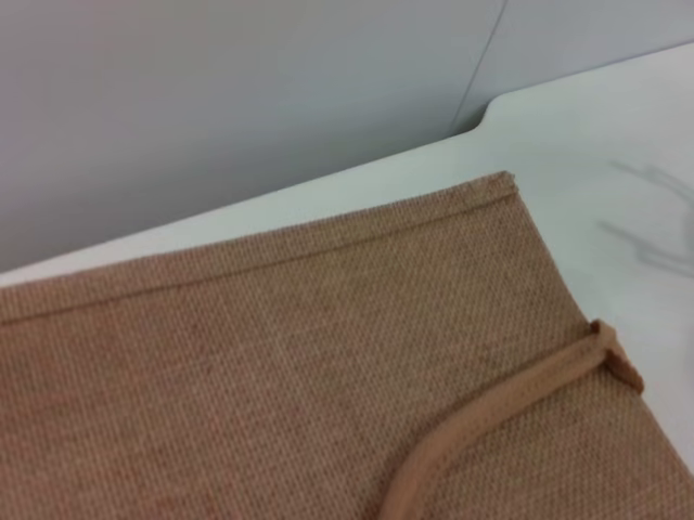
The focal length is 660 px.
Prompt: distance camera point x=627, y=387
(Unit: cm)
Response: about 24.3 cm

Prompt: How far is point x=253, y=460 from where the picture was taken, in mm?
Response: about 190 mm

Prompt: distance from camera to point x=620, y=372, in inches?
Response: about 9.5 in

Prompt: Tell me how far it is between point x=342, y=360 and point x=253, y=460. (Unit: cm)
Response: about 4.3 cm

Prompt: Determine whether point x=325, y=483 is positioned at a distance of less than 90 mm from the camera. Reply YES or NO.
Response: NO

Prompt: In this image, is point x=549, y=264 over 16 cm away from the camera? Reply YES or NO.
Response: YES

